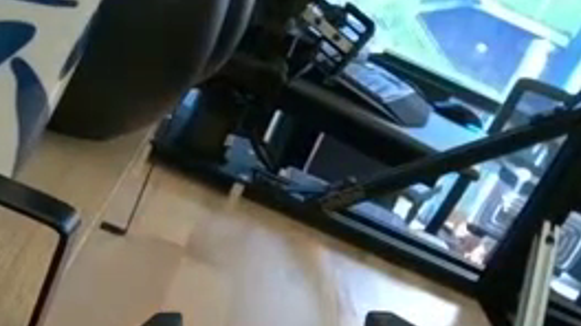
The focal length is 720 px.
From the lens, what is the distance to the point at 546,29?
3.816 metres

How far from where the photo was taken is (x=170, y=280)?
0.536 m

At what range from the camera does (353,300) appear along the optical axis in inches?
26.18

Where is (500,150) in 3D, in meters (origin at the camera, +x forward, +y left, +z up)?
(0.792, -0.220, 0.011)

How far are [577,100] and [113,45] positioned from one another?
2.126 ft

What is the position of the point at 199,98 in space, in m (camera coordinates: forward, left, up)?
(0.774, 0.101, 0.070)

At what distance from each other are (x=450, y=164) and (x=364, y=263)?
5.58 inches

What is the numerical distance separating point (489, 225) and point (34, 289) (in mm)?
785

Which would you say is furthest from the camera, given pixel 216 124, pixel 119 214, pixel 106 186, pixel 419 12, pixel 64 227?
pixel 419 12

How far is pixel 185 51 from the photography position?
281 mm

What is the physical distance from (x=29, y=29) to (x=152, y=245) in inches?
17.06

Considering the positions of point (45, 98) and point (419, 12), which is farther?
point (419, 12)

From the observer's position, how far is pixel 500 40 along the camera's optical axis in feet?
12.512

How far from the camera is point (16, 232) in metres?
0.193

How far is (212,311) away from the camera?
1.709 ft

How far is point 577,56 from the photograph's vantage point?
3.848 meters

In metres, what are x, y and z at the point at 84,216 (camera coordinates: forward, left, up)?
(0.226, 0.068, -0.018)

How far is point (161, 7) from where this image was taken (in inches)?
10.28

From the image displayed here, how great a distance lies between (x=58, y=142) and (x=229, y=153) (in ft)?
1.816

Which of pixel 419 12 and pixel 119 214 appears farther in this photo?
pixel 419 12

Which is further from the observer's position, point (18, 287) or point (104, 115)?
point (104, 115)

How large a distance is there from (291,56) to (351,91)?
0.593 m

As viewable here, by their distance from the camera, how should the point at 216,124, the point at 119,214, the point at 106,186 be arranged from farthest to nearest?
the point at 216,124 → the point at 119,214 → the point at 106,186
